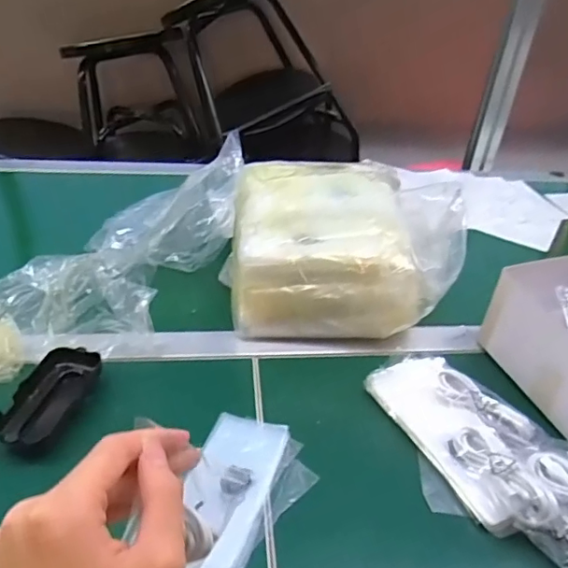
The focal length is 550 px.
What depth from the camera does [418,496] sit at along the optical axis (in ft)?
1.415

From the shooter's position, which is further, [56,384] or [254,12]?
[254,12]

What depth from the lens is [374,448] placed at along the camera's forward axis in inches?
18.37

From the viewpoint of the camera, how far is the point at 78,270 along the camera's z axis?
541 millimetres

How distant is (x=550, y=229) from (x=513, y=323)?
1.153ft

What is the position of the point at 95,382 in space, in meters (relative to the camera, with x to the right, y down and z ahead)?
(-0.177, 0.093, 0.511)

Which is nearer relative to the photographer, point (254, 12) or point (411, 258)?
point (411, 258)

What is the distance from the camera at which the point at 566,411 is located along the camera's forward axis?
485 mm

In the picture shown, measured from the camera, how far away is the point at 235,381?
21.87 inches

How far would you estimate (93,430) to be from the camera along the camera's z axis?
48.5 cm

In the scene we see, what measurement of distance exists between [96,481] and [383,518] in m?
0.264

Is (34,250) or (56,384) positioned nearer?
(56,384)

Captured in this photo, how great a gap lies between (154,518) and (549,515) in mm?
305

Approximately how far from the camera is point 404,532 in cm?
40.4

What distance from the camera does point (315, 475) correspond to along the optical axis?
0.439 m

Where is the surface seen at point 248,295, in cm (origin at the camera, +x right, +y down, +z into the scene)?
(-3.5, 1.3, 55.2)

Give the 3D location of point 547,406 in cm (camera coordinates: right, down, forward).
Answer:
(25.1, 11.7, 50.7)

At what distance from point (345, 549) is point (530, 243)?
1.877 ft

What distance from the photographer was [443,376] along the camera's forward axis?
508mm

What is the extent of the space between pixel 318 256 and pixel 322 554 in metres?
0.269

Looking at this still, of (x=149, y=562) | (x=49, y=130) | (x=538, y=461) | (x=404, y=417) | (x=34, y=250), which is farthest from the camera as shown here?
(x=34, y=250)

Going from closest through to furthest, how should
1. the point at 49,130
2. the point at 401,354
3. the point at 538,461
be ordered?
the point at 538,461 < the point at 401,354 < the point at 49,130
